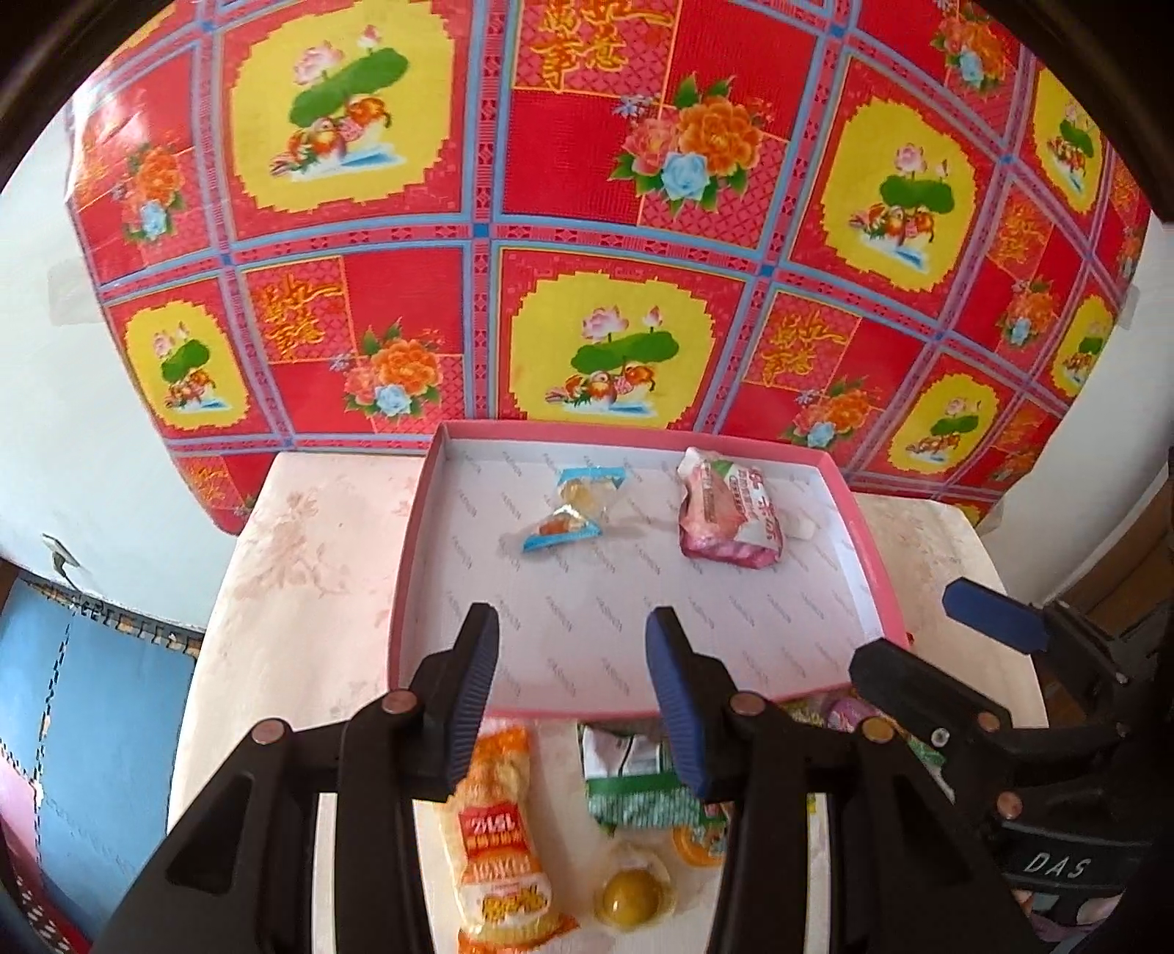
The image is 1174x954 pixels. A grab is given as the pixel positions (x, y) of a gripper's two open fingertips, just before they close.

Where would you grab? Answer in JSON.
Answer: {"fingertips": [[663, 507], [781, 556]]}

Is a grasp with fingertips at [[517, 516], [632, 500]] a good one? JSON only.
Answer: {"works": true}

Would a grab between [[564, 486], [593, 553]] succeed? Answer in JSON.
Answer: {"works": false, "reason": "too_narrow"}

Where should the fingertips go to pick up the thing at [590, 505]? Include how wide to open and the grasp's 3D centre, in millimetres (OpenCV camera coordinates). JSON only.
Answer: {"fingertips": [[540, 500], [616, 536]], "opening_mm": 51, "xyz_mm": [6, 10, 264]}

